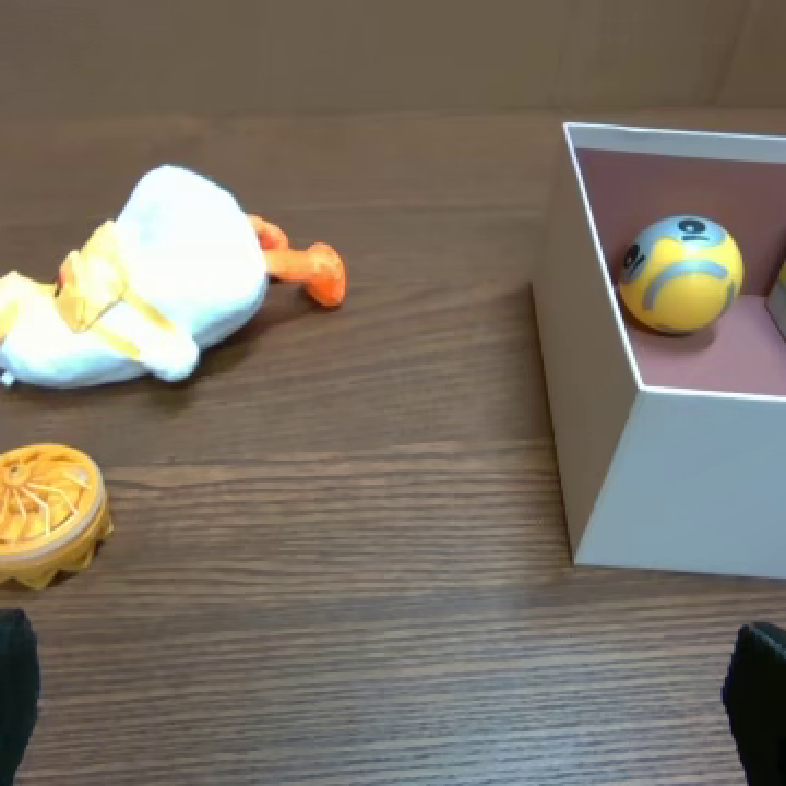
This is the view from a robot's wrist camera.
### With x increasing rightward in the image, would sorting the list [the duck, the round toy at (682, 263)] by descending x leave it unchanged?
No

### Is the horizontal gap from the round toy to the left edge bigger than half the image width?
Yes

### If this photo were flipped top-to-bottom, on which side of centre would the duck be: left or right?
Left

